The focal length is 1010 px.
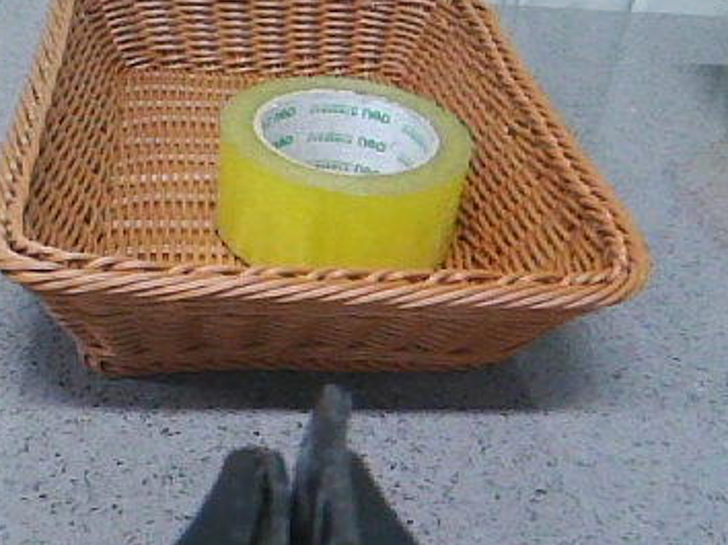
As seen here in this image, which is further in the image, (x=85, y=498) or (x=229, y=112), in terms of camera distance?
(x=229, y=112)

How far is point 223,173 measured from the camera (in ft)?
1.423

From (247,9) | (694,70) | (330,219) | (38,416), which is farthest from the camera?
(694,70)

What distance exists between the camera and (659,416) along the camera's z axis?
0.409m

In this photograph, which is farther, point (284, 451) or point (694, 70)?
point (694, 70)

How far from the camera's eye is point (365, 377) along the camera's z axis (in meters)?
0.405

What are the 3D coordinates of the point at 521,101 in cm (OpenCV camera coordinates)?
(7.6, -8.3, 49.6)

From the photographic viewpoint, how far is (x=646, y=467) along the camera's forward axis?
382mm

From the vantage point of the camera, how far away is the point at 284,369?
39.6 centimetres

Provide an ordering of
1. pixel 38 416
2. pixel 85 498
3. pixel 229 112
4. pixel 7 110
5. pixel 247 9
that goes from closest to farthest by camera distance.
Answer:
pixel 85 498, pixel 38 416, pixel 229 112, pixel 7 110, pixel 247 9

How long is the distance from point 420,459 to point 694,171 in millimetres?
316

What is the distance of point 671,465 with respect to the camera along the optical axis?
0.385 meters

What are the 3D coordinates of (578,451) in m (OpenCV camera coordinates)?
(0.081, 0.067, 0.385)

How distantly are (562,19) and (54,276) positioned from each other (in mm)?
591

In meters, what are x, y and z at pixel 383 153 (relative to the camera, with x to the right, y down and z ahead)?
(0.009, -0.057, 0.484)

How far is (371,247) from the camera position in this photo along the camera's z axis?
16.20 inches

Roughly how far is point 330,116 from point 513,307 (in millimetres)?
170

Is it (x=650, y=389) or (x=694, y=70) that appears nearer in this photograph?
(x=650, y=389)

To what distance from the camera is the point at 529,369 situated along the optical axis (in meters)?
0.424

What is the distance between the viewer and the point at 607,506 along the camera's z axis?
0.362m

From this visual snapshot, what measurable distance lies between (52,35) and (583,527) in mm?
339

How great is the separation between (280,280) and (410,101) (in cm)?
17.2

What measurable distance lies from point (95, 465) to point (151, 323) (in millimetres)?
53
